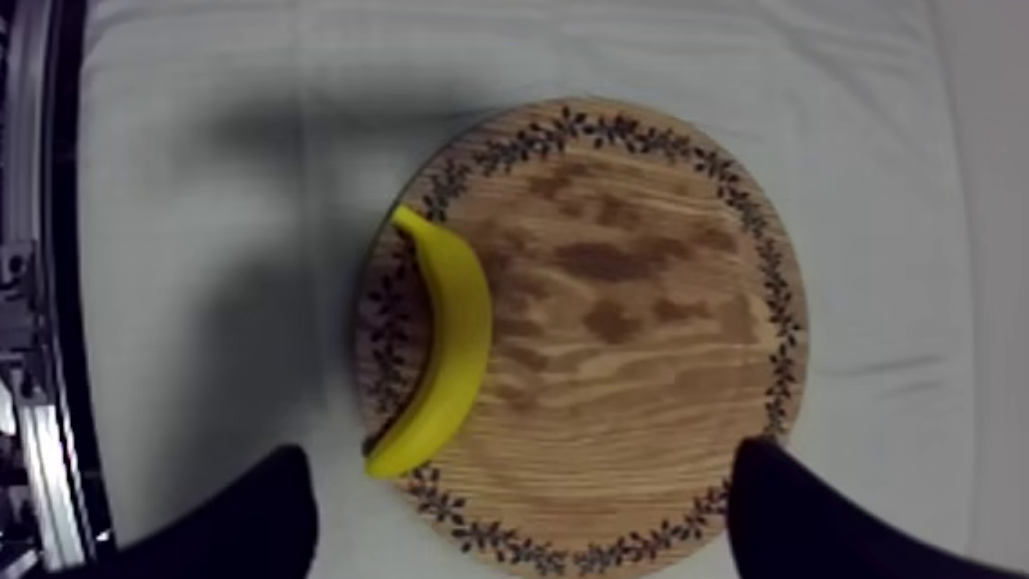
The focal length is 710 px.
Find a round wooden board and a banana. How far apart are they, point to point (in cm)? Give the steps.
Round wooden board: pixel (615, 219), depth ~ 43.7 cm
Banana: pixel (431, 420), depth ~ 36.0 cm
Difference in the image plane ~ 15.3 cm
Depth difference = 43.7 - 36.0 = 7.7 cm
Straight-line distance = sqrt(difference in the image plane**2 + depth difference**2) = sqrt(15.3**2 + 7.7**2) = 17.1 cm
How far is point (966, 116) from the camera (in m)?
0.535
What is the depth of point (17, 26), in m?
0.313
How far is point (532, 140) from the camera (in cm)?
41.2
